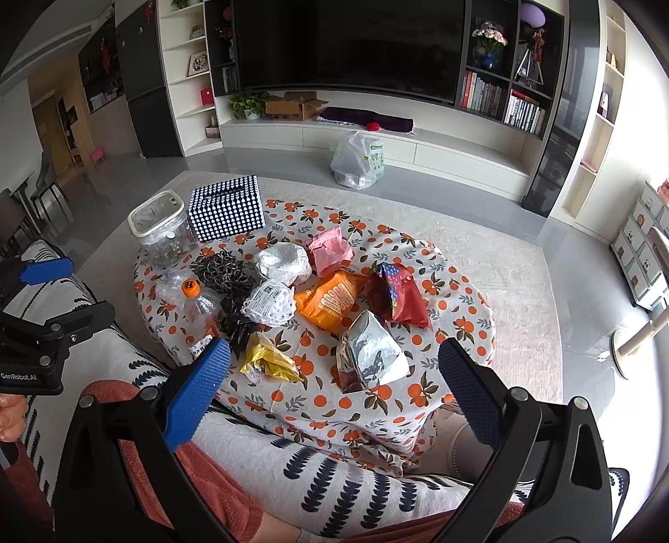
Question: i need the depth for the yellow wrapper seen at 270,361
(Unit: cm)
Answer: Depth: 38.8 centimeters.

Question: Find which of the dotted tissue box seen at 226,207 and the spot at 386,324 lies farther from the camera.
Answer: That would be the dotted tissue box seen at 226,207.

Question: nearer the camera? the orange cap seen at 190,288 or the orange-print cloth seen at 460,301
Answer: That's the orange cap.

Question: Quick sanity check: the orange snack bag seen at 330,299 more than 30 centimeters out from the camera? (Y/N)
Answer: Y

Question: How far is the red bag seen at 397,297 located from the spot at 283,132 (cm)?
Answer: They're about 192.3 centimeters apart.

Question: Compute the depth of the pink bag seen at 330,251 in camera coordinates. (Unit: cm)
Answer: Estimated at 55.1 centimeters.

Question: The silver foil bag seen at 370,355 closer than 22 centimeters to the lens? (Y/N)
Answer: N

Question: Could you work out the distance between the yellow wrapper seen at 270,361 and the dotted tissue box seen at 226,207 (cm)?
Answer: Approximately 39.3 centimeters.

